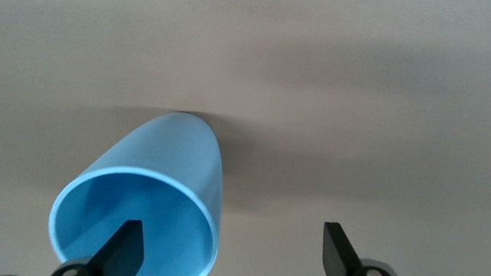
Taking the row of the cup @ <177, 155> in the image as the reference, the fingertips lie below it.
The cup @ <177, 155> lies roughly 5.0cm from the fingertips.
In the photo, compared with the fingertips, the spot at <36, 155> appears higher.
